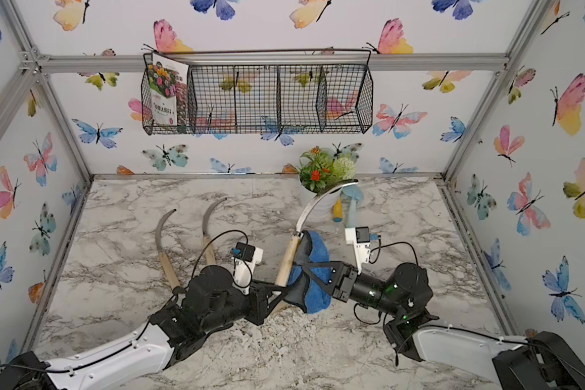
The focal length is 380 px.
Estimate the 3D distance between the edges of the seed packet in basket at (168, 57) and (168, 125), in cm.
15.5
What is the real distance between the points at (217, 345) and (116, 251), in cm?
39.6
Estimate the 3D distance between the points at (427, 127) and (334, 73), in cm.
37.3
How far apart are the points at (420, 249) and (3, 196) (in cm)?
107.0
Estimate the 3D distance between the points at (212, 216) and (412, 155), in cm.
65.3
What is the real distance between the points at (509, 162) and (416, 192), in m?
0.265
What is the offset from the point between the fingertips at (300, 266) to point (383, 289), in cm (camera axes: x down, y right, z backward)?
3.2, 14.2, 6.6
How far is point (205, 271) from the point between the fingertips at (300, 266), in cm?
21.8
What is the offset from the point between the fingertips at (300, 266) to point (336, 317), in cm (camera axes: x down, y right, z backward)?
14.8, 11.1, -17.2
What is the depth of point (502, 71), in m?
0.960
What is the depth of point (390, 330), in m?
0.685
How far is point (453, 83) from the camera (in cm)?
102.6
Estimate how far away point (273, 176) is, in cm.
126.1
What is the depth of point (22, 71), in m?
0.913
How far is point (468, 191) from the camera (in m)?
1.180
